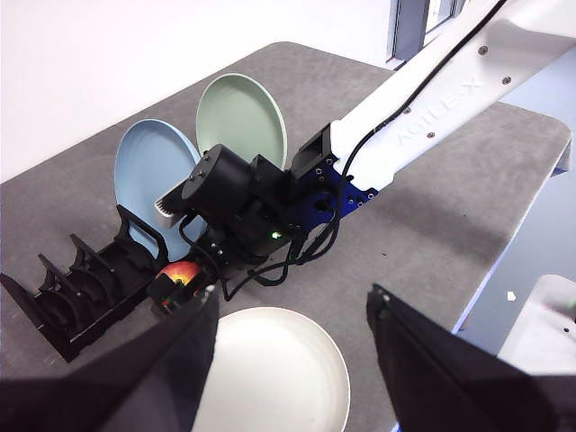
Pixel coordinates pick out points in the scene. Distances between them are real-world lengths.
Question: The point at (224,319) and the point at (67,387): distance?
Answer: 454 millimetres

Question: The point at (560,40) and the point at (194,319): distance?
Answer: 302 millimetres

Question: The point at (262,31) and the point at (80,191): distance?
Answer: 670 millimetres

